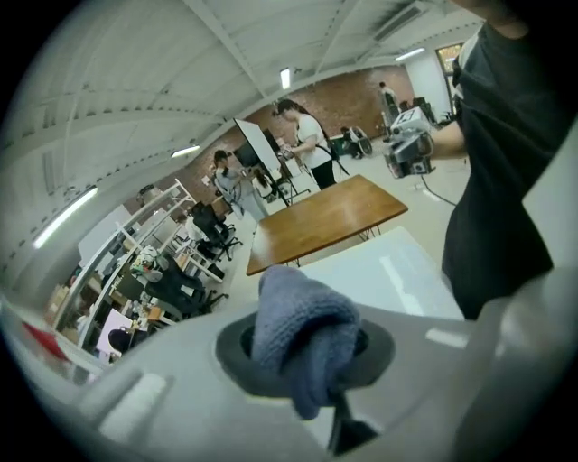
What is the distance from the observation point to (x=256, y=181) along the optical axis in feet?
10.378

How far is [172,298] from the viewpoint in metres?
1.082

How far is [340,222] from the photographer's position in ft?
2.388

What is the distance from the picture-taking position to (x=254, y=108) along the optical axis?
3.104 m

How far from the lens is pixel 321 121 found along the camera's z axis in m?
3.382

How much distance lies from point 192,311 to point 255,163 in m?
3.707

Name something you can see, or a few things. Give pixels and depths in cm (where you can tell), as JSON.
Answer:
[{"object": "wooden table", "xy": [325, 217], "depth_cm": 83.1}, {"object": "cloth", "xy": [295, 311]}]

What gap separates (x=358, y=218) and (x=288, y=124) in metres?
4.232

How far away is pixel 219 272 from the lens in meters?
2.038

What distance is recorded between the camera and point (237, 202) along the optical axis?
82.80 inches

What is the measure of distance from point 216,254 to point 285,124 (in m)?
4.063

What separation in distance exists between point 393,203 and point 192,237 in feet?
8.924

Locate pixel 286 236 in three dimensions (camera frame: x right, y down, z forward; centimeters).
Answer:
(-3.4, 3.6, 86.6)

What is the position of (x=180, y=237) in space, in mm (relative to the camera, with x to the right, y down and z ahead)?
(-2124, 123, 2157)

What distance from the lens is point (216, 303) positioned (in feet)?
5.524

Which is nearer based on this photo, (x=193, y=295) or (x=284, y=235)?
(x=284, y=235)
